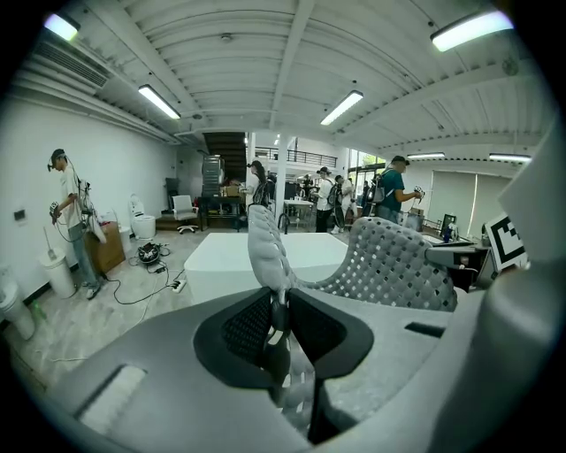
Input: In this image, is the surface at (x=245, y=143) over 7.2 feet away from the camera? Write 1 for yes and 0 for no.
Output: 1
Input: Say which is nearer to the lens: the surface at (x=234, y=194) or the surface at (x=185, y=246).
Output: The surface at (x=185, y=246).
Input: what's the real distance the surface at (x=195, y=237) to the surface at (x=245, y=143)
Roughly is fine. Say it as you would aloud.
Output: Eleven feet.
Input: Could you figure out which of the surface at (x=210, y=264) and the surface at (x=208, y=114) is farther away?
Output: The surface at (x=208, y=114).
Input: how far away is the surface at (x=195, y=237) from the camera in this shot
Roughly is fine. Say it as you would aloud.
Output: Nine feet.
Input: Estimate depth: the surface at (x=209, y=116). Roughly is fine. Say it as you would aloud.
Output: Nine feet.
